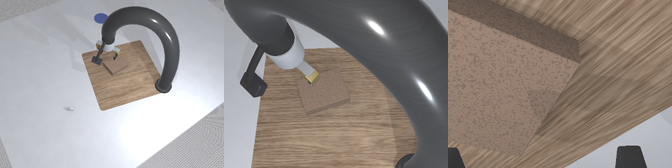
Q1. How much more depth does the spot at <589, 129> have than the box near <485, 71>, in inches? Reply in plain English.
A1. The spot at <589, 129> is farther from the camera than the box near <485, 71> by 3.5 inches.

Q2. How much more depth does the spot at <480, 116> have than the spot at <543, 34>, in inches? Reply in plain English.
A2. The spot at <480, 116> is farther from the camera than the spot at <543, 34> by 1.1 inches.

Q3. How much more depth does the spot at <653, 98> have than the spot at <514, 6>, in inches? Reply in plain English.
A3. The spot at <653, 98> is farther from the camera than the spot at <514, 6> by 2.1 inches.

Q4. What's the distance to the spot at <655, 52> from the camera position, in inches? Reply in plain English.
A4. The depth at the spot at <655, 52> is 6.6 inches.

